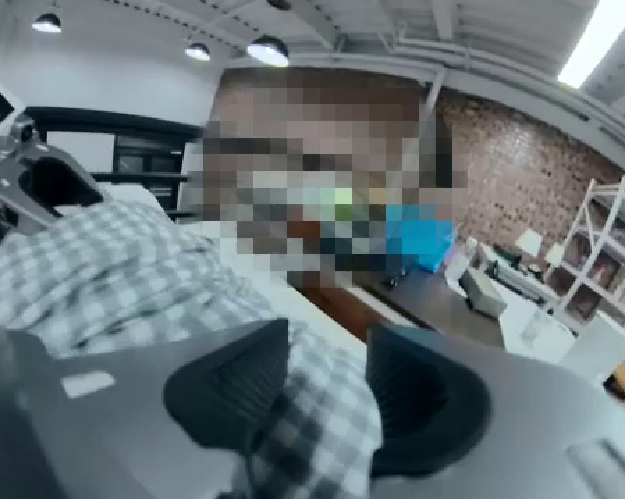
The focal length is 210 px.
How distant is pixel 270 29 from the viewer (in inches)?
105.93

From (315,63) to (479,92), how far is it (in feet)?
8.766

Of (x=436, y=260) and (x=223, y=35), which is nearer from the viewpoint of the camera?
(x=436, y=260)

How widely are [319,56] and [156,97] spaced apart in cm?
424.4

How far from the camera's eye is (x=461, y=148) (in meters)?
1.928

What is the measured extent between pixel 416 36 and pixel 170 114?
578.4 centimetres

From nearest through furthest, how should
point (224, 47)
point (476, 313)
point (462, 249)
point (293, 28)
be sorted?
point (476, 313) → point (462, 249) → point (293, 28) → point (224, 47)

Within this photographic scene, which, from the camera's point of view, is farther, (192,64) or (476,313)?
(192,64)

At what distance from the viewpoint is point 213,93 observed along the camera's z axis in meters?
4.694

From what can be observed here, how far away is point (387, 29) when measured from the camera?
1647mm

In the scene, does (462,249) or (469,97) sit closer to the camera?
(462,249)

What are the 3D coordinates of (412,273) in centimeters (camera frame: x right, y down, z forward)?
(36.3, 9.3, 72.2)

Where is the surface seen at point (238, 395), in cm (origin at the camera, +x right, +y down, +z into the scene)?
(-3.4, 6.7, 8.6)

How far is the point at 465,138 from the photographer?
1.872m

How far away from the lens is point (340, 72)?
261.2 cm

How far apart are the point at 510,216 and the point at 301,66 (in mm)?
4086

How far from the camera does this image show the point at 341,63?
8.245ft

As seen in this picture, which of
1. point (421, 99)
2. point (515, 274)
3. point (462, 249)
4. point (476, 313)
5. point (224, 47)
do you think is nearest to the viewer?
point (476, 313)

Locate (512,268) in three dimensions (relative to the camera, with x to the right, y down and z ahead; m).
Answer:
(1.674, 0.220, 1.357)

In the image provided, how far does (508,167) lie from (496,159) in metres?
0.171

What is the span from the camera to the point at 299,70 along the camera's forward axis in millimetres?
3037

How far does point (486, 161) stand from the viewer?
1797 mm

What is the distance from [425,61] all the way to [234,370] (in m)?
3.264
